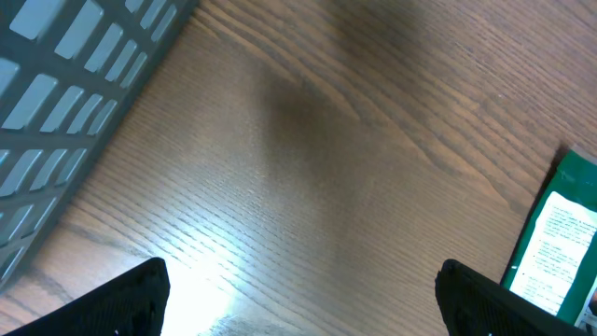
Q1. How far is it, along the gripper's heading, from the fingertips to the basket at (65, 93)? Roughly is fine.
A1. around 7 centimetres

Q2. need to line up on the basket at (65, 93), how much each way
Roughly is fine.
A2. 11 centimetres left, 4 centimetres up

